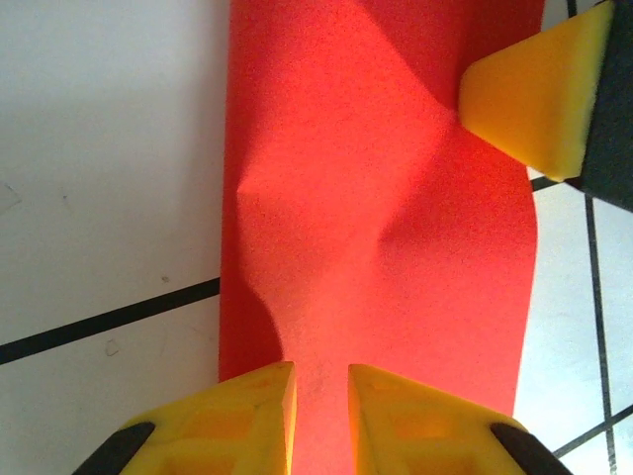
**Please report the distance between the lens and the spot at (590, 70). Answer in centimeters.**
~7.4 cm

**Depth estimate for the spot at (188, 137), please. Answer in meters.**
~0.088 m

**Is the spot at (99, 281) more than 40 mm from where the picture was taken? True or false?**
True

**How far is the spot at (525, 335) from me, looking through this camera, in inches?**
~5.1 in

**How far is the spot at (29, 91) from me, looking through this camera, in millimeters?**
~77 mm

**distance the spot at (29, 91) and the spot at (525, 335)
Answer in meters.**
~0.151 m

